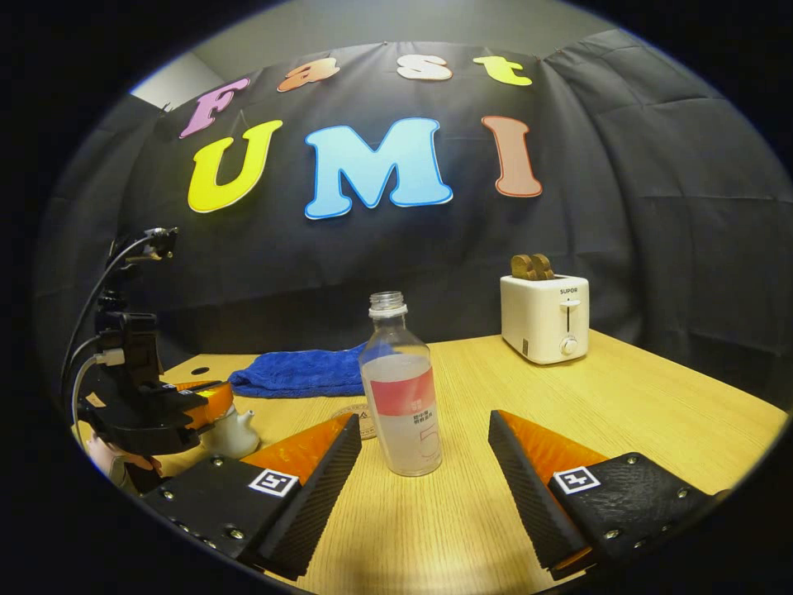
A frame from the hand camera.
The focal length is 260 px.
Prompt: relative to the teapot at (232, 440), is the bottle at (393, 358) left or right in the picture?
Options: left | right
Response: right

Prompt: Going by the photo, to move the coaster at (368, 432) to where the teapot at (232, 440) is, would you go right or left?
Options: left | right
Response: left

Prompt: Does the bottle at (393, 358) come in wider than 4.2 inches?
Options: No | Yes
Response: No

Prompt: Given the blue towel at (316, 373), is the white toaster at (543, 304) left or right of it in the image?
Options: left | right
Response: right

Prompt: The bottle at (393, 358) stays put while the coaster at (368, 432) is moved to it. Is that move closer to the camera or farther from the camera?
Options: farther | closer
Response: closer

